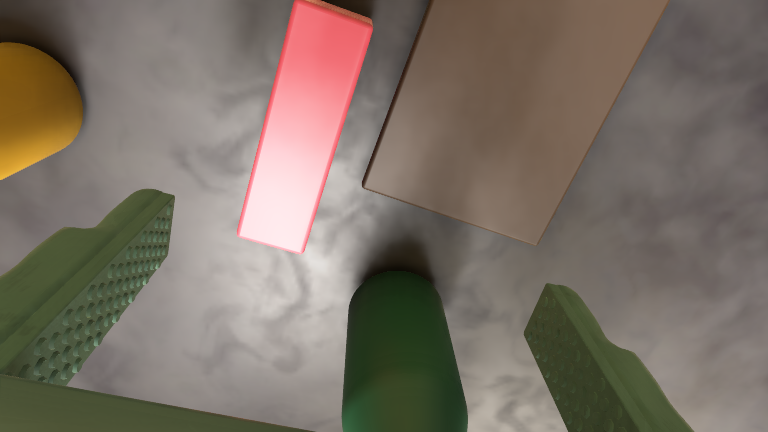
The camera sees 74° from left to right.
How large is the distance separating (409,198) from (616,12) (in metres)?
0.125

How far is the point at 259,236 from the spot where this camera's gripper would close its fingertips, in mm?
80

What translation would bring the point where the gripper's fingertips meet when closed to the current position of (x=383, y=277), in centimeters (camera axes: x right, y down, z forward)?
(0.6, 1.7, 12.2)

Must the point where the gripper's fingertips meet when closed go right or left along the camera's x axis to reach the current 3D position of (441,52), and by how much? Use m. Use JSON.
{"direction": "right", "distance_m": 0.033}

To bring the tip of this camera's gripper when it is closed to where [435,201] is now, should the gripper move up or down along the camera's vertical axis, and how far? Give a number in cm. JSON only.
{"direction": "up", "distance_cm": 2.3}

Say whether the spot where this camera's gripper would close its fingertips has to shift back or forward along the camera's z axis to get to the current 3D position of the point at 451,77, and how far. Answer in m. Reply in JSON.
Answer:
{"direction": "forward", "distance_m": 0.082}

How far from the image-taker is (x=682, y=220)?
275mm

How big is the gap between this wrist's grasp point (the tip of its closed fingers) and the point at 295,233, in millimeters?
73

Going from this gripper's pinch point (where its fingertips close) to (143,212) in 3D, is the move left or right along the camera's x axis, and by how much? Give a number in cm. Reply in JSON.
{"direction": "left", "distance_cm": 5.3}

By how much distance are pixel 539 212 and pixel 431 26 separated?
0.108m

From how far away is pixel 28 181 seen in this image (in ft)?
0.841

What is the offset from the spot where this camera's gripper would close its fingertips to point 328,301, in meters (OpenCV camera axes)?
(-0.025, 0.033, 0.138)

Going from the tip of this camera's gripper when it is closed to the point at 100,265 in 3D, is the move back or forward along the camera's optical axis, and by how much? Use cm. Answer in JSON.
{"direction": "back", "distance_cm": 4.9}

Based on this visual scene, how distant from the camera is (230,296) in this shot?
0.939 feet

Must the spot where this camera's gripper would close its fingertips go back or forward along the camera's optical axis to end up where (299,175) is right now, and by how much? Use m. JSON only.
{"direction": "forward", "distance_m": 0.055}

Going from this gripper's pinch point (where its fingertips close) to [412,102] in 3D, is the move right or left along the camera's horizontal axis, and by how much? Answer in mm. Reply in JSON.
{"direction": "right", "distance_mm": 20}

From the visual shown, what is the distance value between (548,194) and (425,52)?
0.095 m

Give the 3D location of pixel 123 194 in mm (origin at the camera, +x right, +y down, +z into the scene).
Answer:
(-134, -11, 260)

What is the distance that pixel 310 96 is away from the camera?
194 mm

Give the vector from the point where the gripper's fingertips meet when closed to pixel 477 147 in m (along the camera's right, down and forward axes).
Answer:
(0.052, -0.049, 0.096)
